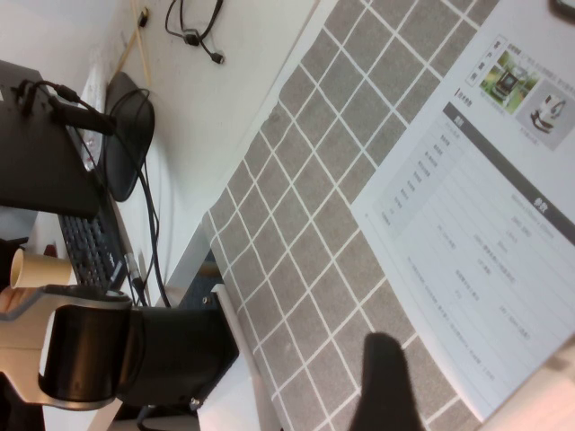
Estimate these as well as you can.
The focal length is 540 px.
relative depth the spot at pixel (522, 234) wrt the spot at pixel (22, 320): -117 millimeters.
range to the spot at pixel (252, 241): 535 millimeters.
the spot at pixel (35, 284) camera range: 926 millimeters.
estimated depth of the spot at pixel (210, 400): 539 millimeters.
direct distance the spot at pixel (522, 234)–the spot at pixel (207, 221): 375 millimeters.
